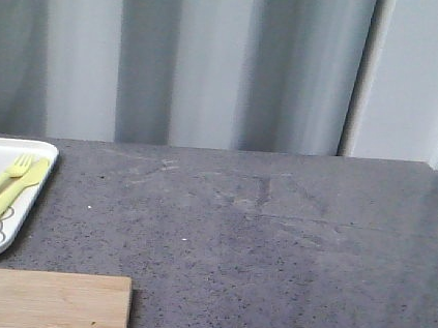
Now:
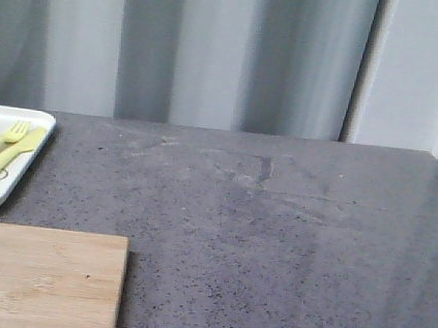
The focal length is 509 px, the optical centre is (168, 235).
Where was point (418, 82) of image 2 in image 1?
[413, 95]
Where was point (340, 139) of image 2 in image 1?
[338, 152]
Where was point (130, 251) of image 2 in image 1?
[134, 290]
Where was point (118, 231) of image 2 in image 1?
[121, 268]
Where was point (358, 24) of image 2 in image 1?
[351, 41]
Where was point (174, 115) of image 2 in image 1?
[173, 135]
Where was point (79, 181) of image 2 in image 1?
[82, 215]
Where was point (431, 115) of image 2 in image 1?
[427, 126]
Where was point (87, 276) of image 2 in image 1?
[93, 323]
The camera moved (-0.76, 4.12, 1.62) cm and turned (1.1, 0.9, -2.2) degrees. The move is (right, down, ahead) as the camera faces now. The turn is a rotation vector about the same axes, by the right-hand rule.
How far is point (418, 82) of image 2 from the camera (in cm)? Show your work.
Match in image 1: (413, 95)
Lens distortion: small
Corrected for the turn = (413, 95) rotated by (-1.1, -0.9, 2.2) degrees = (407, 116)
Shift in y = 116 - 82 = 34 px
Pixels from centre = 116 - 235 = -119 px
Depth = (focal length * move down - pixels from centre * move ahead) / shift = (509 * 4.12 - (-119) * 1.62) / 34 = (2097.08 - (-192.78)) / 34 = 2289.86 / 34 = 67.3 cm
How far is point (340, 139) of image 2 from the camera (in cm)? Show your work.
Match in image 1: (338, 152)
Lens distortion: small
Corrected for the turn = (338, 152) rotated by (-1.1, -0.9, 2.2) degrees = (332, 169)
Shift in y = 169 - 139 = 30 px
Pixels from centre = 169 - 235 = -66 px
Depth = (focal length * move down - pixels from centre * move ahead) / shift = (509 * 4.12 - (-66) * 1.62) / 30 = (2097.08 - (-106.92)) / 30 = 2204 / 30 = 73.5 cm
